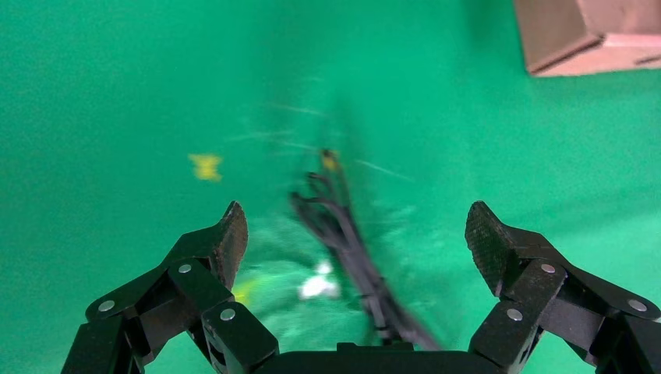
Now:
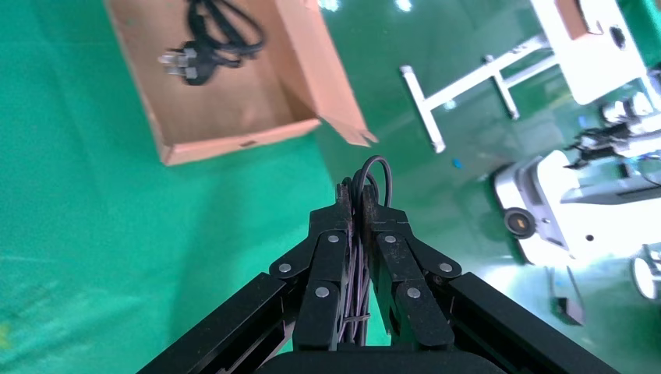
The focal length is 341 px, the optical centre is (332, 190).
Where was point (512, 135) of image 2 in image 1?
out of view
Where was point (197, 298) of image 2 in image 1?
hidden
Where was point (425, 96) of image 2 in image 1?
out of view
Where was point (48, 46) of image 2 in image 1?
out of view
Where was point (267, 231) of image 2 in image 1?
[638, 198]
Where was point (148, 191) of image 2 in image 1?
[509, 107]
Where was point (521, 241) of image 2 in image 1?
out of view
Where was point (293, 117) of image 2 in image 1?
out of view
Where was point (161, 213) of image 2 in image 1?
[522, 141]
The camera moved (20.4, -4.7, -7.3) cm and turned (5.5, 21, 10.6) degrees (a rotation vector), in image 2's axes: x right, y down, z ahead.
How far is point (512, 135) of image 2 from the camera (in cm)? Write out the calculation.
Same point in image 1: out of view, so can't triangulate
Estimated depth: about 215.1 cm
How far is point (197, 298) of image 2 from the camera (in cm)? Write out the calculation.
Same point in image 1: hidden, so can't triangulate
Estimated depth: about 33.8 cm
